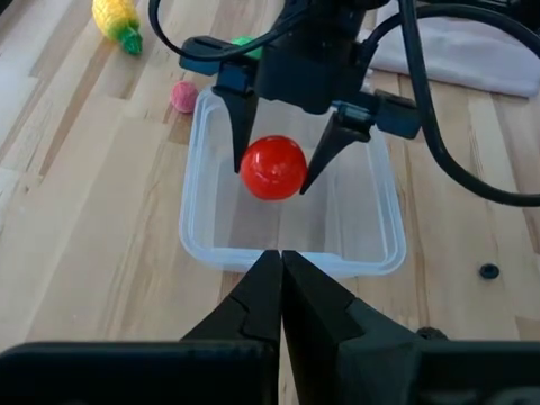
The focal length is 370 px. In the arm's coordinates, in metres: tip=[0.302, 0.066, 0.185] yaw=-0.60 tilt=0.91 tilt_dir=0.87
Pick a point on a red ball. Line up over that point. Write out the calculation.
Red ball: at (273, 167)
Where the gripper would land: (233, 367)
Error right in the image ~ 0.025 m
Error up in the image ~ 0.146 m
Image right, in the arm's axes = (cos(yaw), sin(yaw)) = (cos(-0.60), sin(-0.60)) = (0.825, -0.565)
Image up, in the arm's axes = (-sin(yaw), cos(yaw)) = (0.565, 0.825)
Move = error right * image right + error up * image up = 0.025 * (0.825, -0.565) + 0.146 * (0.565, 0.825) = (0.103, 0.106) m
Target = tip + move = (0.302, 0.066) + (0.103, 0.106) = (0.405, 0.172) m
Length of the move = sqrt(0.103**2 + 0.106**2) = 0.148 m
Lined up before the move (within 0.02 m)? 0.148 >= 0.02, so no
